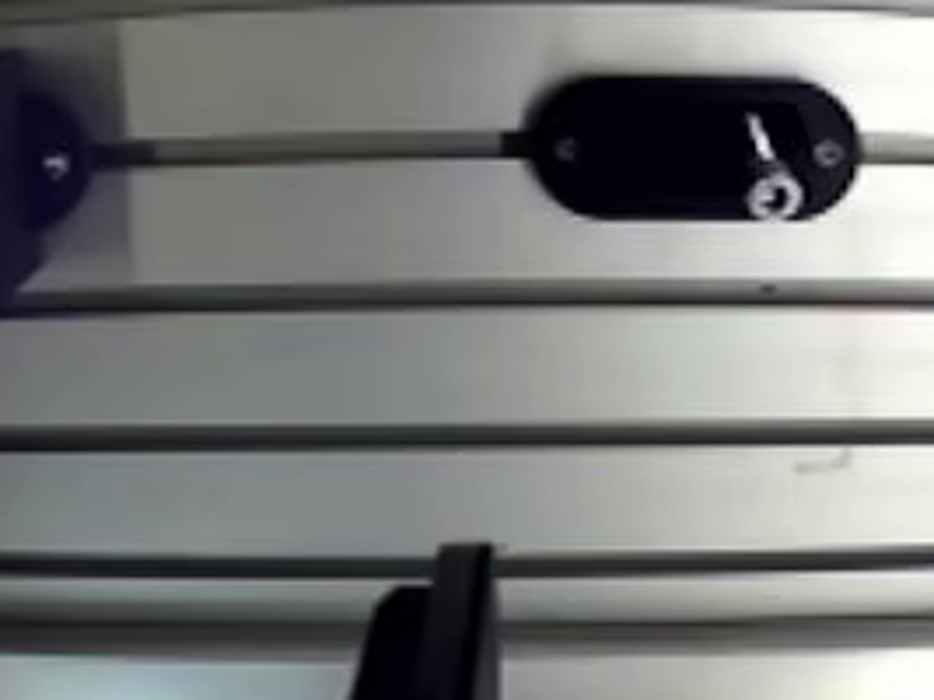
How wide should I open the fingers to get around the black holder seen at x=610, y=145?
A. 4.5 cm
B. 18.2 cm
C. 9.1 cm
A.
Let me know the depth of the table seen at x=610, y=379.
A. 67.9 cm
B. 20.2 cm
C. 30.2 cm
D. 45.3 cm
D.
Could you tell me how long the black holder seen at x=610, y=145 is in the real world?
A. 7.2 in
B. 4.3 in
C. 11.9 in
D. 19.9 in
B.
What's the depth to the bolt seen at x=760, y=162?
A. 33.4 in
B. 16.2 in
B.
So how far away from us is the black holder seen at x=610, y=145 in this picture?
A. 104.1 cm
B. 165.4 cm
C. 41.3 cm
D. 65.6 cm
C.
